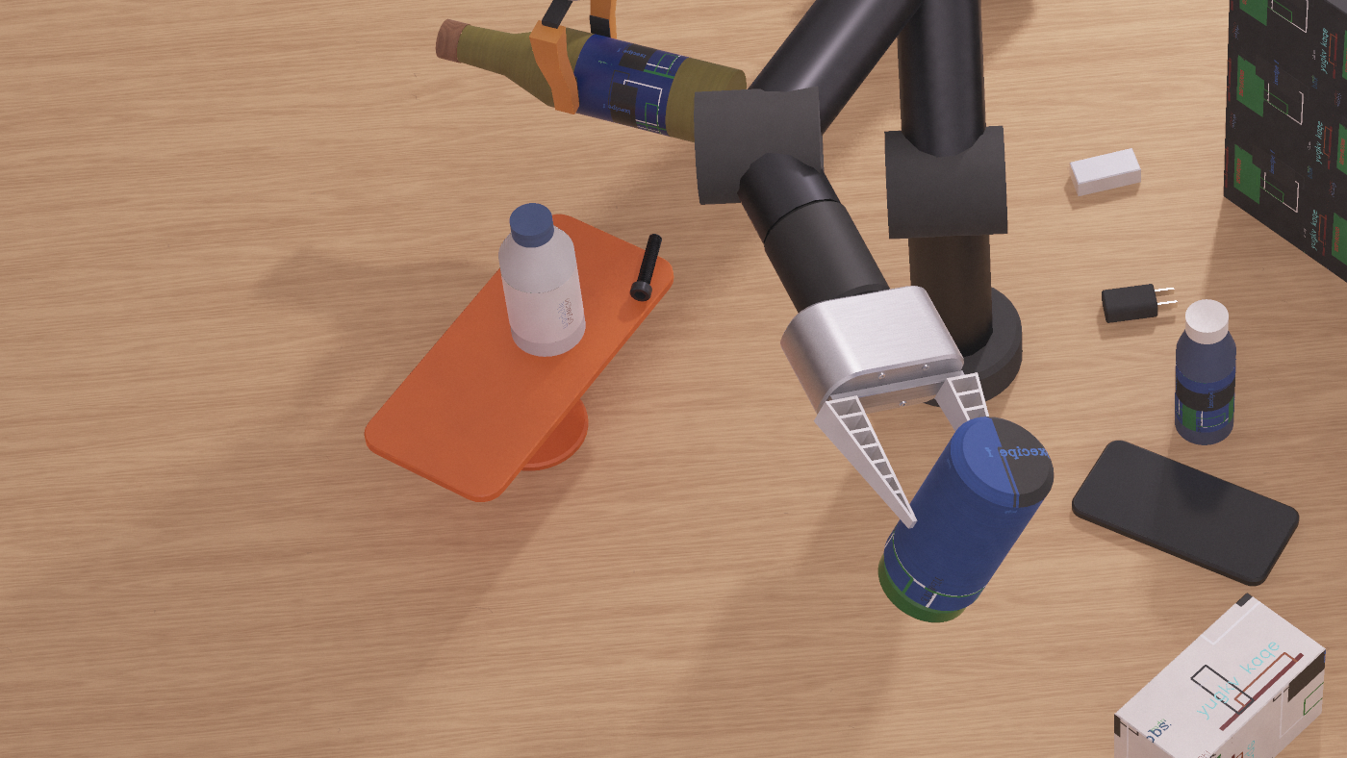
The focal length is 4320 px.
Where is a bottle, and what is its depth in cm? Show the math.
Pixel: (1205, 375)
Opposite edges: (1176, 371), (1235, 373)
Apparent span = sqrt((1235 - 1176)^2 + (373 - 371)^2) = 59 px
Real span ≈ 4.1 cm
Distance from the camera = focal length * real span / apparent span = 4320 * 4.1 / 59 = 300.2 cm
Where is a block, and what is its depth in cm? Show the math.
Pixel: (1105, 172)
Opposite edges: (1072, 179), (1138, 164)
Apparent span = sqrt((1138 - 1072)^2 + (179 - 164)^2) = 68 px
Real span ≈ 5.2 cm
Distance from the camera = focal length * real span / apparent span = 4320 * 5.2 / 68 = 330.4 cm
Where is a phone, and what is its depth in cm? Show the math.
Pixel: (1185, 513)
Opposite edges: (1088, 473), (1282, 551)
Apparent span = sqrt((1282 - 1088)^2 + (551 - 473)^2) = 209 px
Real span ≈ 15.0 cm
Distance from the camera = focal length * real span / apparent span = 4320 * 15.0 / 209 = 310.0 cm
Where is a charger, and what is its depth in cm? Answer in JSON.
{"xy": [1134, 302], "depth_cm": 315.9}
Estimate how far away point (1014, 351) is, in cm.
312.0
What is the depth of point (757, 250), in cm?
324.0
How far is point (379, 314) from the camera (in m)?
3.23
